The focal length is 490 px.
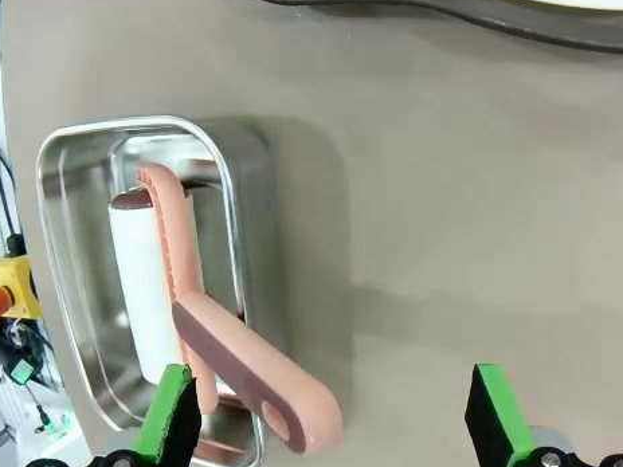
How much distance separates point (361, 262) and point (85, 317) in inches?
6.54

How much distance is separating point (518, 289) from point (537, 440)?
0.123 m

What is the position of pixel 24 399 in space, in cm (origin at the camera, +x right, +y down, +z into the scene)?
(-50.7, 28.2, 71.8)

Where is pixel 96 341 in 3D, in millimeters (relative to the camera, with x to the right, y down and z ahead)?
(-132, 64, 273)

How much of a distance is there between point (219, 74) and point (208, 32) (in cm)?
2.3

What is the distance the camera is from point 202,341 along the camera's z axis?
195mm

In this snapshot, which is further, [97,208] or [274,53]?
[97,208]

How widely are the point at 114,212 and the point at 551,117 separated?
0.671ft

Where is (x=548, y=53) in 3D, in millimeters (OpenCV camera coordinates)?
(96, -76, 176)

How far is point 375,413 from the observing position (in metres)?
0.259

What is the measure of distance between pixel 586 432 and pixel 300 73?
23.3 cm

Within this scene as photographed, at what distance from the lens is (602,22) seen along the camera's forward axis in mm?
142

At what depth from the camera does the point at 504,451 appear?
0.098m

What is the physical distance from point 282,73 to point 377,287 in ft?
0.373

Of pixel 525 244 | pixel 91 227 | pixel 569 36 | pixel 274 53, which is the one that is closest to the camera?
pixel 569 36

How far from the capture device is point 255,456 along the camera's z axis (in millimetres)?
229

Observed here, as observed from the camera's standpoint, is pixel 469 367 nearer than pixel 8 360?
Yes

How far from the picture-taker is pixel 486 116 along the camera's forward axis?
0.194m

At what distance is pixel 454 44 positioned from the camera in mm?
191

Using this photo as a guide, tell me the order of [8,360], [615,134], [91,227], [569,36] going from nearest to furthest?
[569,36] < [615,134] < [91,227] < [8,360]

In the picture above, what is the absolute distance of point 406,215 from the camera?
220 millimetres

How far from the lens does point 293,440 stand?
0.143 meters
